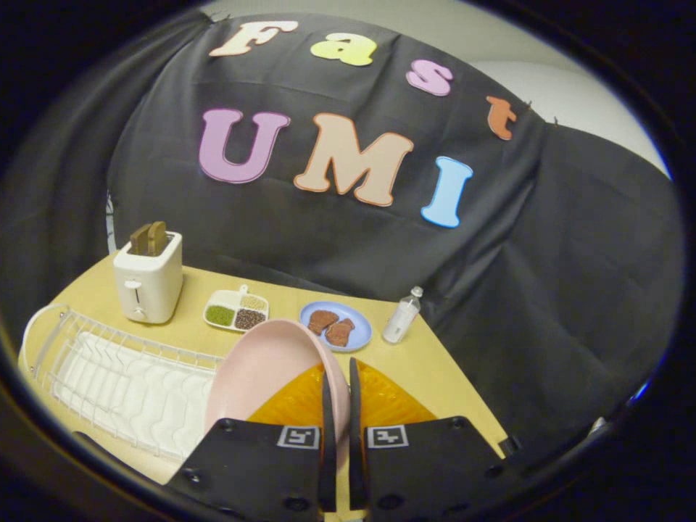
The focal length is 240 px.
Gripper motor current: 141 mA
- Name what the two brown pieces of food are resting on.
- A blue plate
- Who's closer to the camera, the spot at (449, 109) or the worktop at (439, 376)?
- The worktop at (439, 376)
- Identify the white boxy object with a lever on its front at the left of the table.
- It is a white toaster.
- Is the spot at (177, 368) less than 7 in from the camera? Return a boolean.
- False
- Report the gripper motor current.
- 141 mA
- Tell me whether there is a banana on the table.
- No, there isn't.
